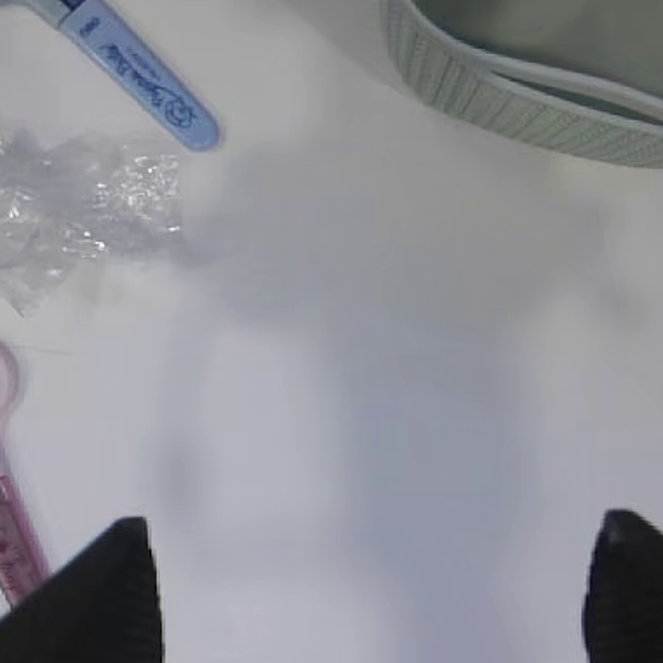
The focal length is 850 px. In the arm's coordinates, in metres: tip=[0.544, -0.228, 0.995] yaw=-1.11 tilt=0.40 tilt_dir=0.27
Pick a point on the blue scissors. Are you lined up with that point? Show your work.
Blue scissors: pixel (183, 117)
Going straight down, the gripper lands at: (317, 407)
Gap right in the image ~ -0.049 m
Gap up in the image ~ 0.108 m
Image right, in the arm's axes = (cos(yaw), sin(yaw)) = (cos(-1.11), sin(-1.11)) = (0.445, -0.896)
Image up, in the arm's axes = (-sin(yaw), cos(yaw)) = (0.896, 0.445)
Move = gap right * image right + gap up * image up = -0.049 * (0.445, -0.896) + 0.108 * (0.896, 0.445) = (0.075, 0.092) m
Goal = tip + move = (0.544, -0.228) + (0.075, 0.092) = (0.619, -0.136) m
Length of the move = sqrt(0.075**2 + 0.092**2) = 0.119 m
Lined up (within 0.02 m)? 0.119 >= 0.02, so no
